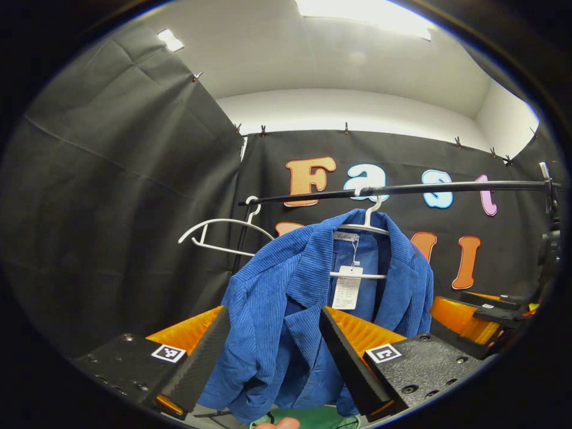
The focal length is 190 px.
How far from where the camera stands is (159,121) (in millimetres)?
518

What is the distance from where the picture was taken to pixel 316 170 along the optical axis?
0.96 metres

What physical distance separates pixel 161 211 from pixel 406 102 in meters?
2.50

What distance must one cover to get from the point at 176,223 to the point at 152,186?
19.6 cm

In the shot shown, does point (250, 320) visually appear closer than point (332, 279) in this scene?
Yes

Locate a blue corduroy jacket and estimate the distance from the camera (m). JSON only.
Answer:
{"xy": [284, 297], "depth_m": 0.246}

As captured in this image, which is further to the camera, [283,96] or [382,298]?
[283,96]

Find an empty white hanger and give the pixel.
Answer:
[220,233]

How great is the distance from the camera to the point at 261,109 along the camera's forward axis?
1824 mm

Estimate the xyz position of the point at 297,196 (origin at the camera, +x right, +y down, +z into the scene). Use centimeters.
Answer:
(2.7, -4.8, 44.1)

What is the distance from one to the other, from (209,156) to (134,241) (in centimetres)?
57.5

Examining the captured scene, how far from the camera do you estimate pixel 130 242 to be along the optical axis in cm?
46.0

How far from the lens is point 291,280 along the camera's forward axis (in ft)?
0.85

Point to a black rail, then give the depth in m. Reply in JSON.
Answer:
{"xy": [434, 187], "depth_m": 0.250}

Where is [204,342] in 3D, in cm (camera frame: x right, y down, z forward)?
(-4.9, 8.9, 8.3)

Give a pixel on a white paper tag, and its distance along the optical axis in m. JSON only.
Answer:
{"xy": [348, 288], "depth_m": 0.296}

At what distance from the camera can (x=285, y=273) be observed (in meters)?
0.26

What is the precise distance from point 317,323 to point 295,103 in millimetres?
2223

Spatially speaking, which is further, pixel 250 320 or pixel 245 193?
pixel 245 193

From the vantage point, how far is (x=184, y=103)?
2.018 ft

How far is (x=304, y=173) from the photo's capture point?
0.97 meters
